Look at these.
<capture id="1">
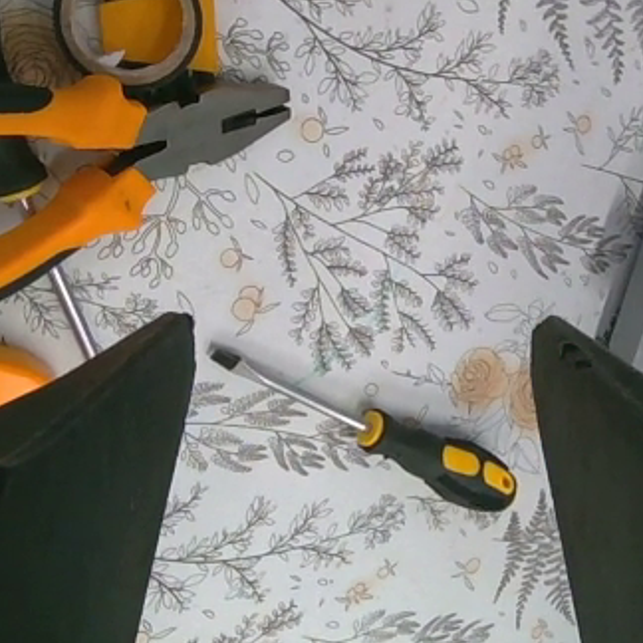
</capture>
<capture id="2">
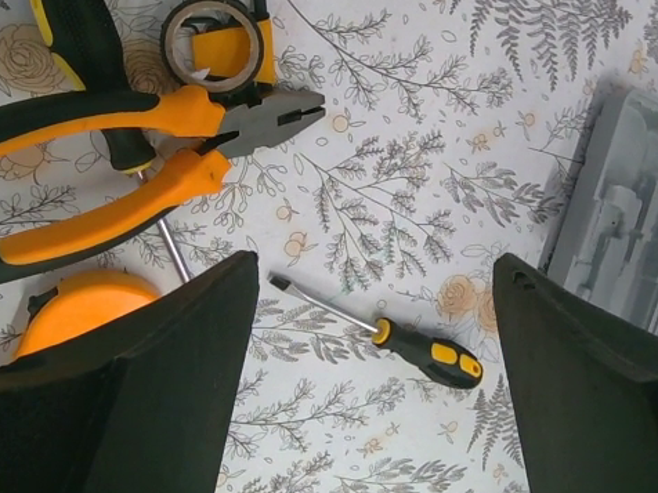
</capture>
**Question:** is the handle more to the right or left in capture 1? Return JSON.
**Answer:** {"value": "right"}

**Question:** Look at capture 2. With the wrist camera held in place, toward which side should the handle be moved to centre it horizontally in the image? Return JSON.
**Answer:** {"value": "left"}

